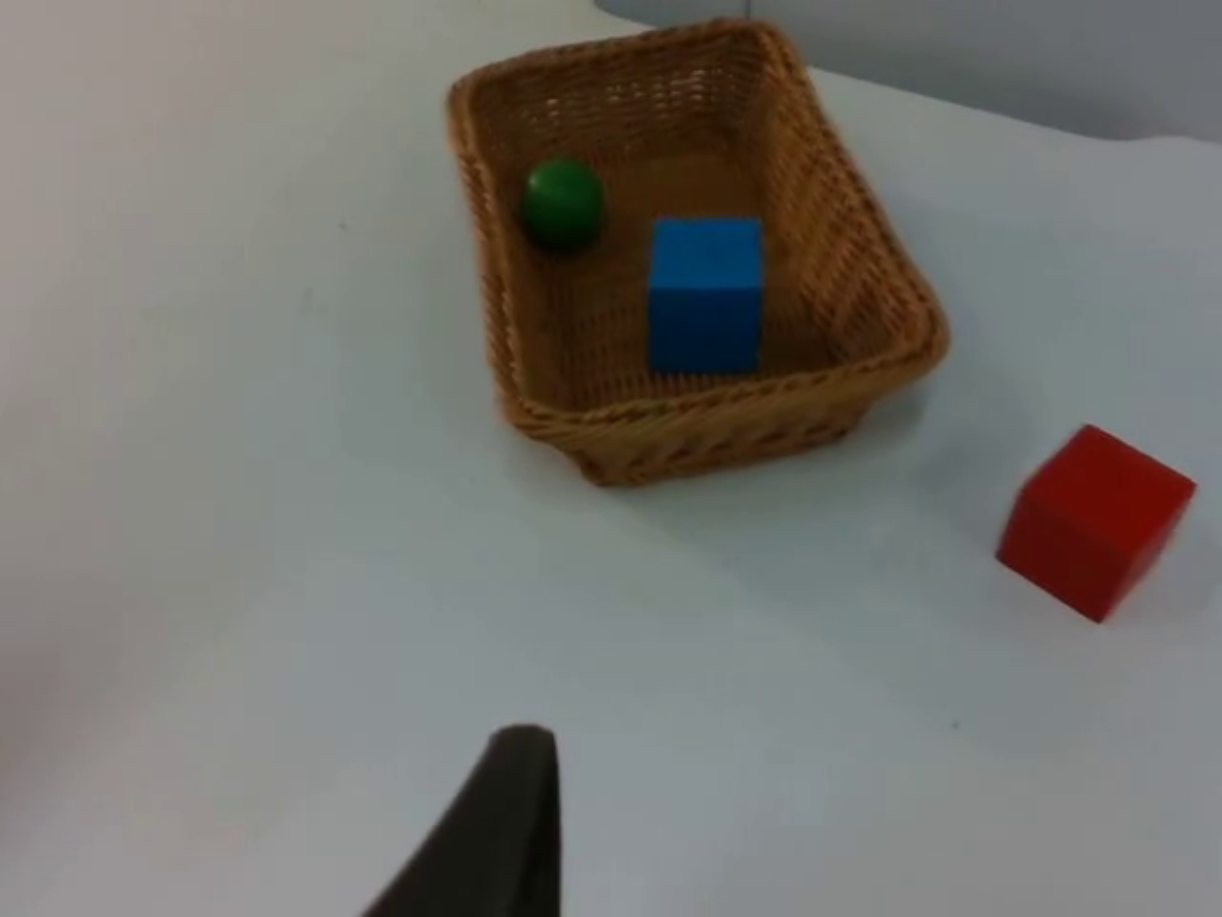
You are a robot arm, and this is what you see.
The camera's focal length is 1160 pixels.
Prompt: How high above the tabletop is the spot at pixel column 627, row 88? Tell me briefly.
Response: It's 4.6 cm up.

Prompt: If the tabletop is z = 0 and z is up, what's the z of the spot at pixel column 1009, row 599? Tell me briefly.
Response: It's 0.0 cm up.

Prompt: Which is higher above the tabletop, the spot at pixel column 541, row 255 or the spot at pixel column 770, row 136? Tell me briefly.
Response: It's the spot at pixel column 770, row 136.

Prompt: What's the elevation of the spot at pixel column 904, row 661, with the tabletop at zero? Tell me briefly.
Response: Its height is 0.0 cm.

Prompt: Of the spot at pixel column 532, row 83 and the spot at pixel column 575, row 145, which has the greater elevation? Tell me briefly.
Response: It's the spot at pixel column 532, row 83.

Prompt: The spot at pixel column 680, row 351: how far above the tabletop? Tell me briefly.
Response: Its height is 2.9 cm.

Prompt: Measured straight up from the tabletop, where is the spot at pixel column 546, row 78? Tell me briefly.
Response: Its height is 5.6 cm.

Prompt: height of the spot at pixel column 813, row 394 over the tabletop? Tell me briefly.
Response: Its height is 6.6 cm.

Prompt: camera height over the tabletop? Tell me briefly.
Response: It's 39.6 cm up.

